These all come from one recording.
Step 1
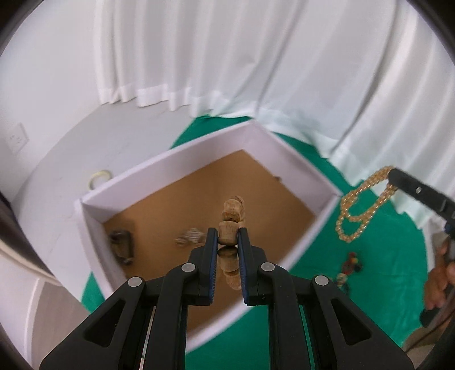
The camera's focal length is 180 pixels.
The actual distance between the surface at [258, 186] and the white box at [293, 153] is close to 4.8 inches.
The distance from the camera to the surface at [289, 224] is 15.7 inches.
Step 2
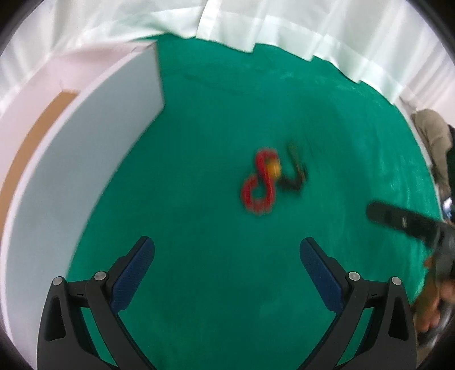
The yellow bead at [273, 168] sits 7.1 inches from the camera.
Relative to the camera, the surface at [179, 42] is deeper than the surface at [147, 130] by 3.8 inches.
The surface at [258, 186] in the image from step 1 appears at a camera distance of 17.9 inches.
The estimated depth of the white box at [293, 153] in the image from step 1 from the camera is 15.9 inches.
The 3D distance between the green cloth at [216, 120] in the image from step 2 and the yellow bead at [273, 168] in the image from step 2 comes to 3.8 inches.
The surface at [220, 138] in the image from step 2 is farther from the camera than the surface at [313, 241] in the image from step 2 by 4.1 inches.
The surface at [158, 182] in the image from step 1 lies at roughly 15.0 inches from the camera.
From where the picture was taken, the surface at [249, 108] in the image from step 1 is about 22.9 inches away.
